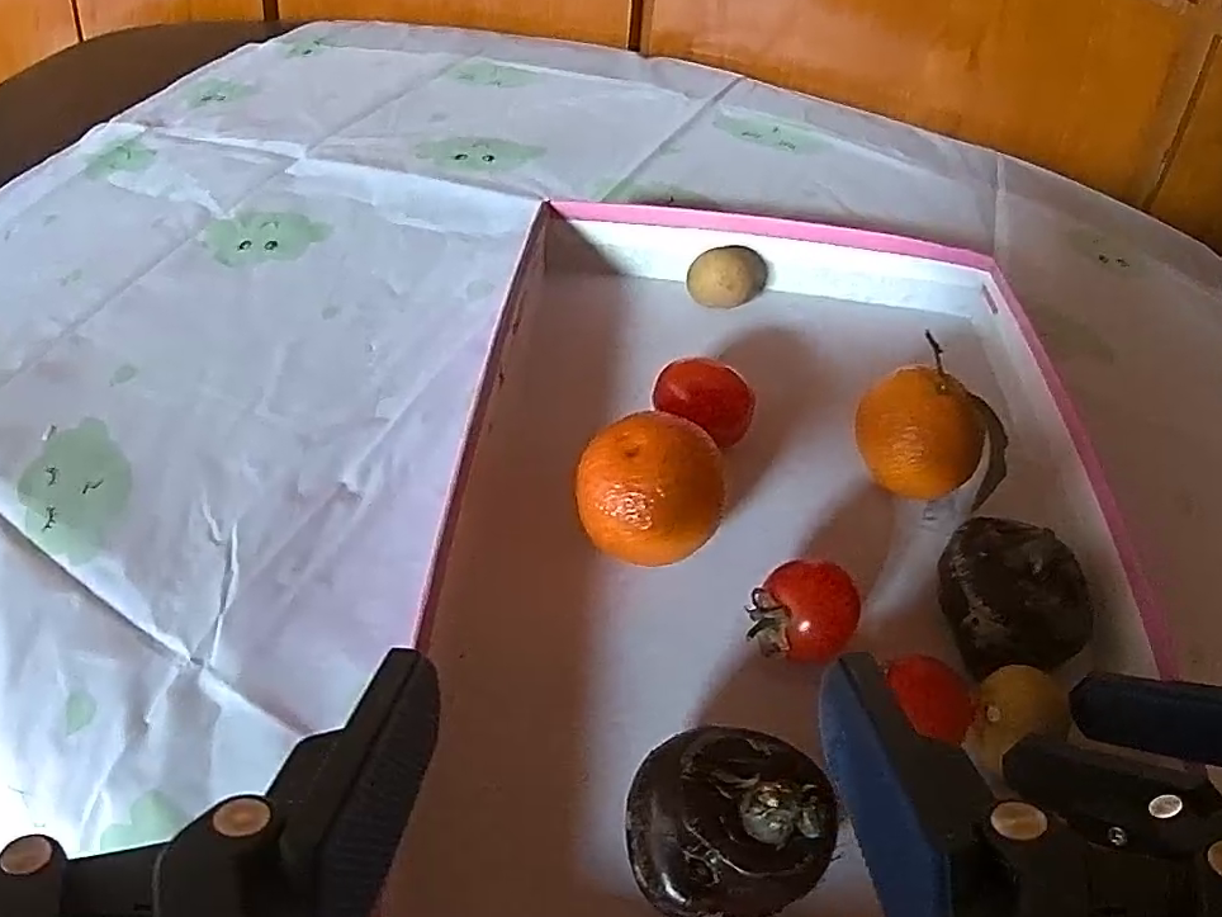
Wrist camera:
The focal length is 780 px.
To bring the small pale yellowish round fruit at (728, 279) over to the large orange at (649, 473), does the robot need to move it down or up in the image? down
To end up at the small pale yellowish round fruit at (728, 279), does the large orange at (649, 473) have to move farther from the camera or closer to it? farther
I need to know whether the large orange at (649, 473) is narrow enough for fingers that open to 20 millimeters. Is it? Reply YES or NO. NO
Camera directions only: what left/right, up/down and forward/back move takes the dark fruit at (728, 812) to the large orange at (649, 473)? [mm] 15 millimeters to the left; 66 millimeters up; 47 millimeters forward
